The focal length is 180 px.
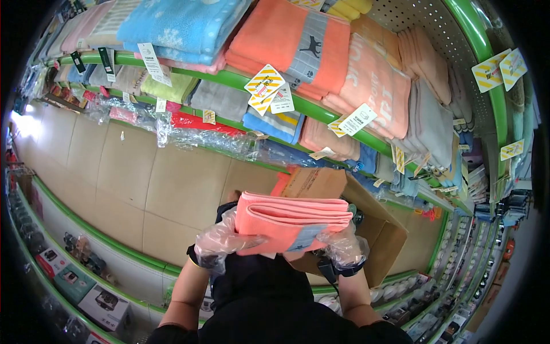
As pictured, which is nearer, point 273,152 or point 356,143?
point 356,143

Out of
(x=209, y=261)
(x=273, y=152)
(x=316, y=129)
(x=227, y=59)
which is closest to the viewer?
(x=227, y=59)

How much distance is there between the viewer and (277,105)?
0.921 ft

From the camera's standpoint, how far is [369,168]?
0.682 meters

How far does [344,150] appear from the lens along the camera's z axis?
51.9 cm

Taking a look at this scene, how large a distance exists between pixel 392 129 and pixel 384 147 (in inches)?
4.30

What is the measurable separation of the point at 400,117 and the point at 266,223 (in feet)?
1.081

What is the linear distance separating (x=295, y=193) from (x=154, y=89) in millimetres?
673

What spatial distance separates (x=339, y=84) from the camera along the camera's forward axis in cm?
24.7

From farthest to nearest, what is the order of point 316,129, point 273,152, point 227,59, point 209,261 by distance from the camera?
1. point 273,152
2. point 316,129
3. point 209,261
4. point 227,59

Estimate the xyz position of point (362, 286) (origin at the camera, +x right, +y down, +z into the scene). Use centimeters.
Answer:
(20.0, 27.3, 30.5)

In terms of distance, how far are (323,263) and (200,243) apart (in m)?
0.265

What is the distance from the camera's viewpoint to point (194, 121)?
725mm

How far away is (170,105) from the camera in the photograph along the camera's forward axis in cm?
50.6

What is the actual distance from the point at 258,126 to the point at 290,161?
1.316ft

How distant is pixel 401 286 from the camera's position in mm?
1570

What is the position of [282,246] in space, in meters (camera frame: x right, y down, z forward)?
(0.012, 0.142, 0.301)

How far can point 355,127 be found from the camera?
0.985 ft

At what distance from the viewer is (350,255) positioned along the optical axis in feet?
1.000

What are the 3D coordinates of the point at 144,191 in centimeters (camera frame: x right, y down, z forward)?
(-100.5, 17.5, 106.7)

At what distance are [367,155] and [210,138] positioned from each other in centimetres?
71.3

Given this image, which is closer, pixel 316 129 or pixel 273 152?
pixel 316 129
